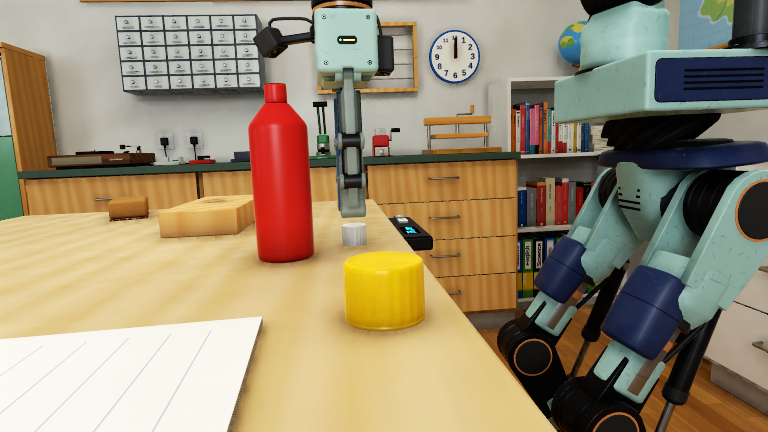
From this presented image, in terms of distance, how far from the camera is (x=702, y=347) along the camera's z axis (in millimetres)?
710

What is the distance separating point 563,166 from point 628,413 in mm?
2199

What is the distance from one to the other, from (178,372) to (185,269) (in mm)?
238

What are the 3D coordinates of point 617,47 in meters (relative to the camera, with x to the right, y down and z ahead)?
(0.364, -0.263, 0.723)

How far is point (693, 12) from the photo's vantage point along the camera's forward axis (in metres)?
2.387

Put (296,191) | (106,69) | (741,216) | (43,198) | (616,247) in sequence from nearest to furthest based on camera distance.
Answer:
(296,191) → (741,216) → (616,247) → (43,198) → (106,69)

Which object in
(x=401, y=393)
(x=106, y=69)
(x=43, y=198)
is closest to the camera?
(x=401, y=393)

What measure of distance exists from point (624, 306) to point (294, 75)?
7.059 feet

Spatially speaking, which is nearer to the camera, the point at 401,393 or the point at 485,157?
the point at 401,393

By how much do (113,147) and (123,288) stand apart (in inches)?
95.20

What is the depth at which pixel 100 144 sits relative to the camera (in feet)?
7.936

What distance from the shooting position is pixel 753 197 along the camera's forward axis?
0.646 m

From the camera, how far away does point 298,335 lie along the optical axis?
262 millimetres

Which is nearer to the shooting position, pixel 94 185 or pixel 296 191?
pixel 296 191

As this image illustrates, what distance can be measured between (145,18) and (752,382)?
2.827m

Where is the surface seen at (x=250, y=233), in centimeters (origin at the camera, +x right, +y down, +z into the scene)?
(-17.8, 2.3, 61.9)

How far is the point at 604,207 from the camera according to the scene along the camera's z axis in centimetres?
90.0

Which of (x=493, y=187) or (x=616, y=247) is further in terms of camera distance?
(x=493, y=187)

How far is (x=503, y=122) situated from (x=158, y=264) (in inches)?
84.85

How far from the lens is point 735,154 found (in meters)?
0.672

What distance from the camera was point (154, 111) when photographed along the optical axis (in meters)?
2.424

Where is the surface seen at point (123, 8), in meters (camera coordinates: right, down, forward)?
(-1.317, -1.049, 2.345)

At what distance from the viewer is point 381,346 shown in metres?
0.243
